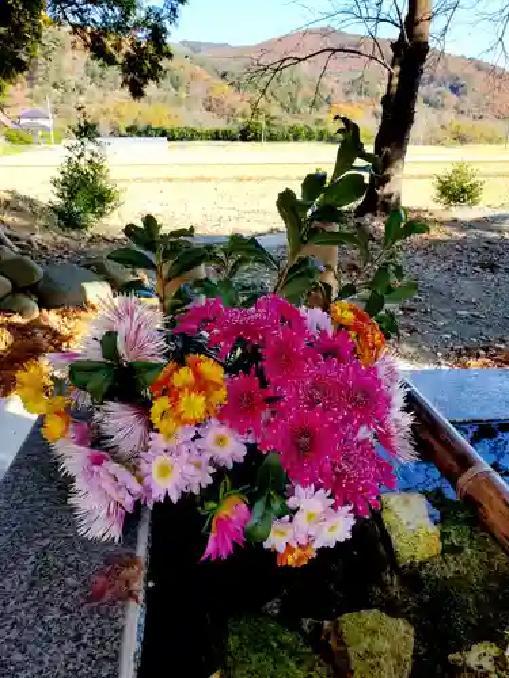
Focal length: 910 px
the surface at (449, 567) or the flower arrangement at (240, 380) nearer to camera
The flower arrangement at (240, 380).

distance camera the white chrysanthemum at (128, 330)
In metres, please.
Roughly 1.144 m.

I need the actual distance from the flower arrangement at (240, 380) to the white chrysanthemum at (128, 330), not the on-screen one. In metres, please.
Roughly 0.157 m.

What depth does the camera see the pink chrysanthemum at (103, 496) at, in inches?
Roughly 44.9 in.

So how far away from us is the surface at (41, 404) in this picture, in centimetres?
Roughly 118.8 cm.

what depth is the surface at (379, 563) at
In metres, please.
Roughly 1.273 m.

